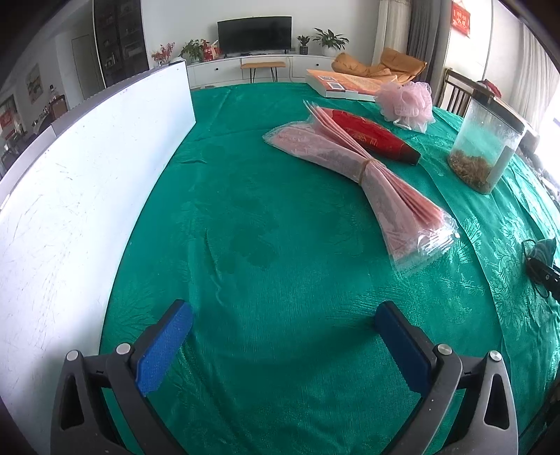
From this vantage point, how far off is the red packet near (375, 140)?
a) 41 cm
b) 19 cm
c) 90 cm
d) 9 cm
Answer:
b) 19 cm
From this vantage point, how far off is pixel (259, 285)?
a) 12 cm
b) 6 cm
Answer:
a) 12 cm
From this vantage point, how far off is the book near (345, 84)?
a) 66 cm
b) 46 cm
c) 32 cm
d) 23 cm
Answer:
c) 32 cm
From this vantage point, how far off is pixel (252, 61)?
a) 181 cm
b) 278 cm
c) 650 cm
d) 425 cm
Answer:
a) 181 cm
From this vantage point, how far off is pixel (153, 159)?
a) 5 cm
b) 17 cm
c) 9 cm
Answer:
b) 17 cm
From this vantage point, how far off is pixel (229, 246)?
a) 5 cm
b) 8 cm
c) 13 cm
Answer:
c) 13 cm
